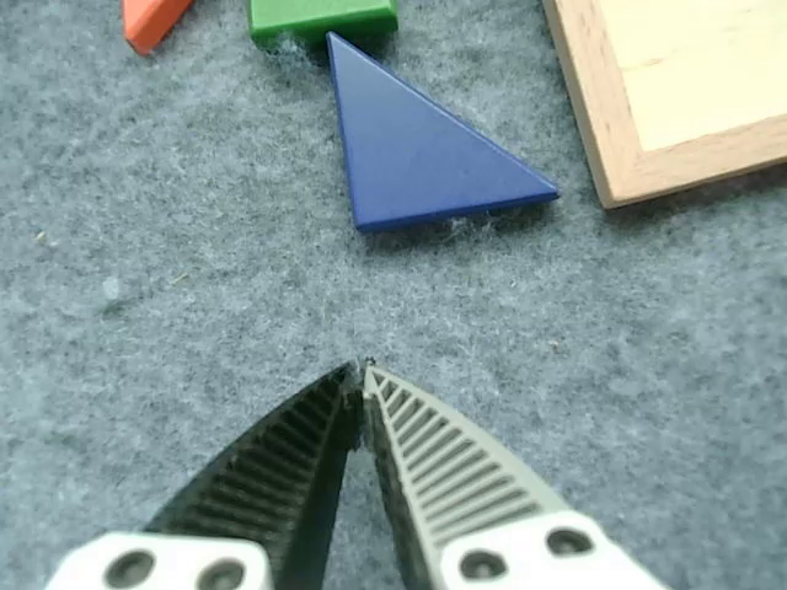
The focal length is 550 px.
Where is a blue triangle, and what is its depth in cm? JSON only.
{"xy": [419, 166], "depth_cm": 12.6}
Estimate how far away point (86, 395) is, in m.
0.14
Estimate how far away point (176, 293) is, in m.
0.14
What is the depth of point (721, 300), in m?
0.13
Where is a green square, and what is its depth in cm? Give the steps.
Position in the image: (308, 19)
Edge pixels: (250, 23), (396, 23)
Size in pixels = 396 - 250 = 146 px
True size ~ 3.4 cm
Depth = focal length * true size / size in pixels = 550 * 3.4 / 146 = 12.8 cm
